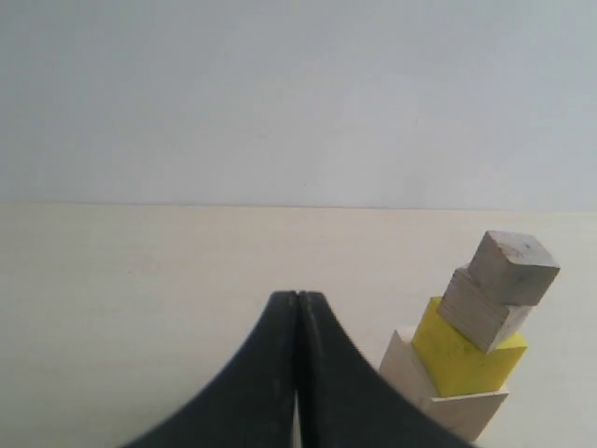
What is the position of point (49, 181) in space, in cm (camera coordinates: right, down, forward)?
(-34.2, -3.0, 64.3)

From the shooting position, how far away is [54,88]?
1.880 ft

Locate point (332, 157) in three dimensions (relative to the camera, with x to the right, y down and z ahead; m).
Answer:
(0.055, -0.071, 0.708)

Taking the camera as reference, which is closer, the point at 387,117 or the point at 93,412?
the point at 93,412

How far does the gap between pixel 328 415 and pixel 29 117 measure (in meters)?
0.640

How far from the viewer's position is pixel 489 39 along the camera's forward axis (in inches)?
25.57

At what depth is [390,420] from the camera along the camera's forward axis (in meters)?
0.065

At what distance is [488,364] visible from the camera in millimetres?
382

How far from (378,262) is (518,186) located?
0.345 meters

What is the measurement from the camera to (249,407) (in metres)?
0.067

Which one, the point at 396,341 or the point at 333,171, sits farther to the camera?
the point at 333,171

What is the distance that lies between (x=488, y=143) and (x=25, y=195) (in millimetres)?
704

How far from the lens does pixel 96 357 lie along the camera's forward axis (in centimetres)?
46.2

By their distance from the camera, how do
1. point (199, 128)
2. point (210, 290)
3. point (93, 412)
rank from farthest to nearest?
point (199, 128), point (210, 290), point (93, 412)

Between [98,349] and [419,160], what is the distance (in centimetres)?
53.2

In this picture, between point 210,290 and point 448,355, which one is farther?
point 210,290

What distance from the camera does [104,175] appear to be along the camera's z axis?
652 millimetres

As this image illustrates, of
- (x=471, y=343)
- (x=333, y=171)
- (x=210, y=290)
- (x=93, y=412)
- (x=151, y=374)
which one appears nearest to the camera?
(x=471, y=343)

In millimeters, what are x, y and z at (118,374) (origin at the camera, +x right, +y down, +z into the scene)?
(-173, 166, 450)

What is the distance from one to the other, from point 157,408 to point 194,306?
0.129m

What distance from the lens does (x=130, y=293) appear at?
21.22 inches

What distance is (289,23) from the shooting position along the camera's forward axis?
0.582 metres

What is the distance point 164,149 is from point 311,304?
0.582 metres
